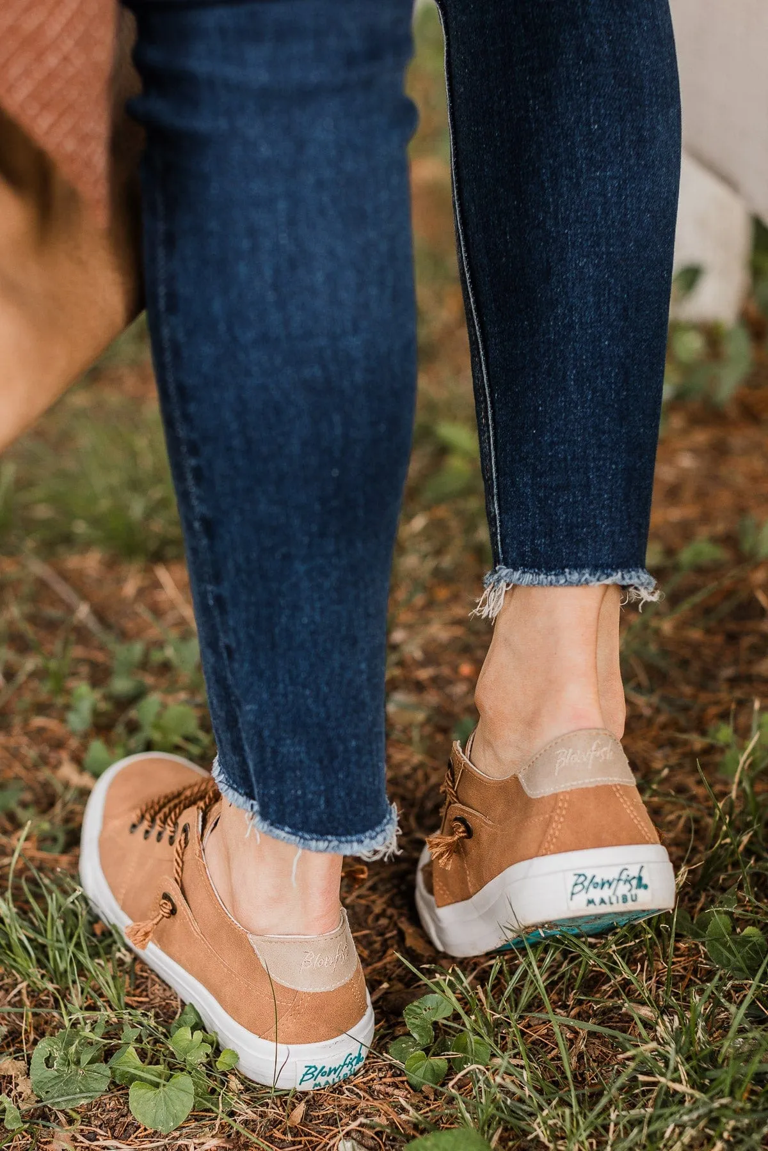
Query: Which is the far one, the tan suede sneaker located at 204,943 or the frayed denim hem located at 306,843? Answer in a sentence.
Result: The farther one is the tan suede sneaker.
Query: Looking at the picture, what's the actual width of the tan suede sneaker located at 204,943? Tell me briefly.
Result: roughly 4.5 inches
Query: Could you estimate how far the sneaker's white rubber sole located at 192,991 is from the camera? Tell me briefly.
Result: Somewhere near 35.6 inches.
